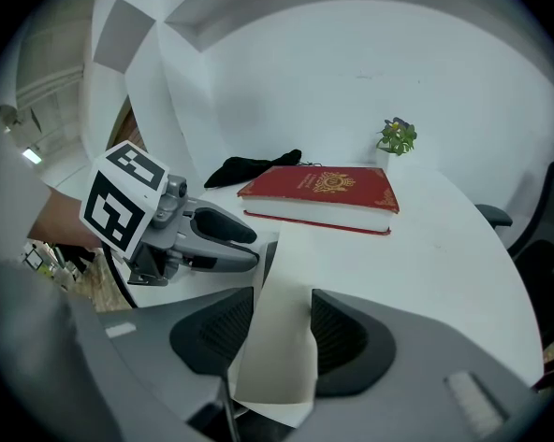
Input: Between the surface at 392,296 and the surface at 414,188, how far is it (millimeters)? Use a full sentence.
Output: The straight-line distance between the surface at 414,188 and the surface at 392,296 is 296 millimeters.
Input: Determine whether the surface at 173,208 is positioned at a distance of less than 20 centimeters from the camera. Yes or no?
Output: Yes.
